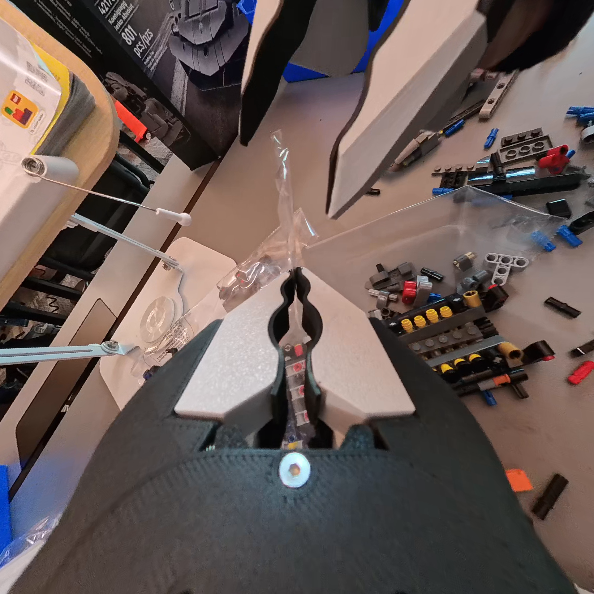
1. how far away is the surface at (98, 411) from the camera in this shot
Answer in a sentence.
The range from the camera to the surface at (98, 411) is 0.329 m.
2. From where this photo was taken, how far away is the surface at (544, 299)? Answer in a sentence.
Seen from the camera, the surface at (544, 299) lies at a depth of 0.158 m.
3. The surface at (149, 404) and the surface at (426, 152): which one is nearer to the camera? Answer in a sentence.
The surface at (149, 404) and the surface at (426, 152) differ in depth, and the closer of them is the surface at (149, 404).
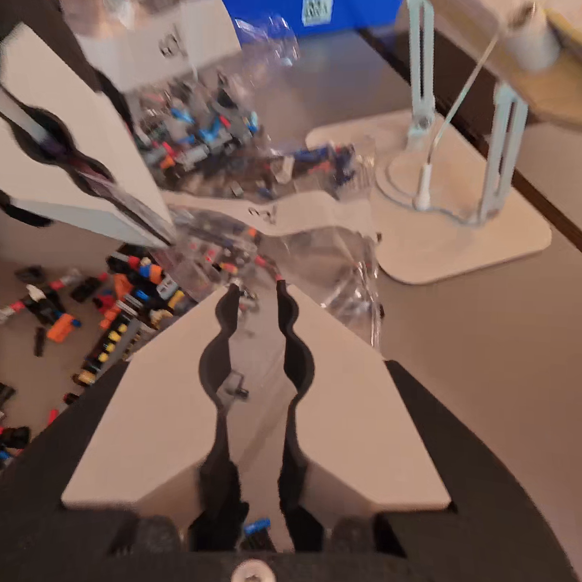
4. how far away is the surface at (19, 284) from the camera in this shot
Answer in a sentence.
The range from the camera to the surface at (19, 284) is 0.303 m.
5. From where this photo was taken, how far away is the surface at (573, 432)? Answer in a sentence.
Seen from the camera, the surface at (573, 432) lies at a depth of 0.265 m.
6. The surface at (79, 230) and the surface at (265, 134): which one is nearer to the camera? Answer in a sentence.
The surface at (79, 230) and the surface at (265, 134) differ in depth, and the closer of them is the surface at (79, 230).
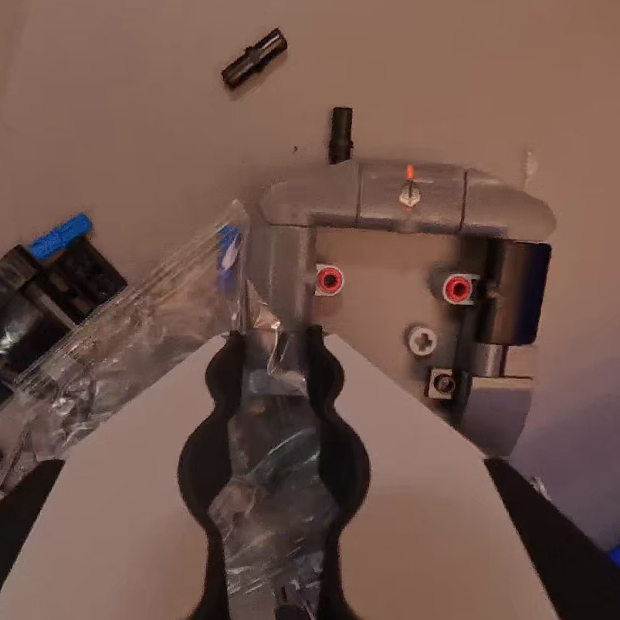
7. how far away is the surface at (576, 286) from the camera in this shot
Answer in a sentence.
The range from the camera to the surface at (576, 286) is 0.171 m.
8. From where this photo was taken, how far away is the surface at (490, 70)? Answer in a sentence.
Seen from the camera, the surface at (490, 70) lies at a depth of 0.161 m.
